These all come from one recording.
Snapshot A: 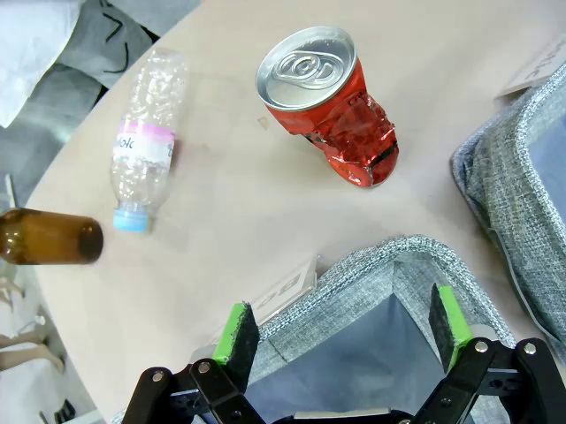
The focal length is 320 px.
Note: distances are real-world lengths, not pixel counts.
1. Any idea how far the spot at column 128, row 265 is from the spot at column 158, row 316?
0.063 meters.
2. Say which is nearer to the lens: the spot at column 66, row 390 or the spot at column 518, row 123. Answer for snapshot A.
The spot at column 518, row 123.
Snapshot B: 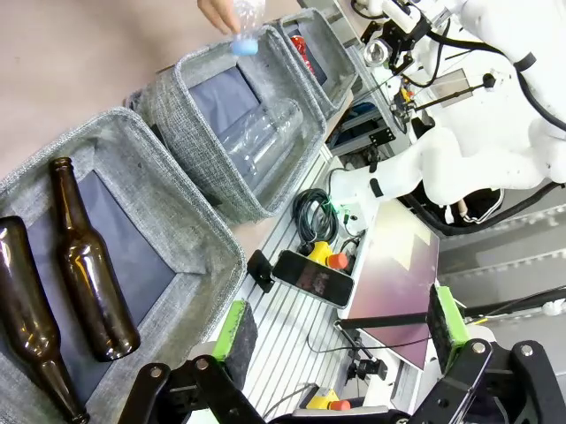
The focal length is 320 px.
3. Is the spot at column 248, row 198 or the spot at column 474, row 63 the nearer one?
The spot at column 248, row 198.
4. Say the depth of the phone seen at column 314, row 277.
0.620 meters.
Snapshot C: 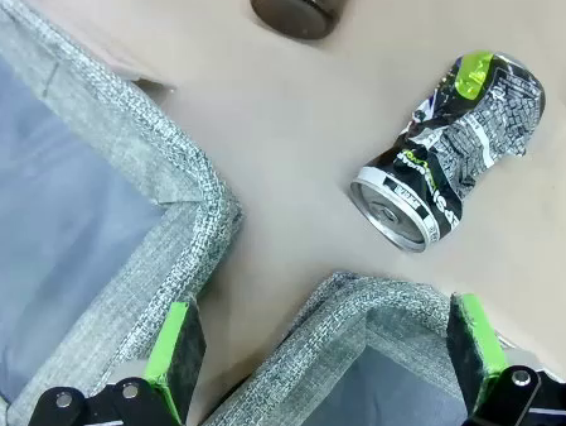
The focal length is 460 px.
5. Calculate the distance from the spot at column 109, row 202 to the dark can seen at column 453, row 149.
0.193 meters.
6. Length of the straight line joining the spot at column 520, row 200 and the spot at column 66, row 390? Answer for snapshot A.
1.818 meters.
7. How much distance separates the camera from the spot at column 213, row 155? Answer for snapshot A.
0.285 meters.
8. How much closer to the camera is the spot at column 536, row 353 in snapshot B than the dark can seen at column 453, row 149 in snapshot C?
0.159 meters.
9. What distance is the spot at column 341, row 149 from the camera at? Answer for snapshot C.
0.271 meters.
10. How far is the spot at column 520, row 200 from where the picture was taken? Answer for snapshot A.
0.131 meters.
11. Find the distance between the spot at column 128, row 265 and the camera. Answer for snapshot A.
0.303 meters.
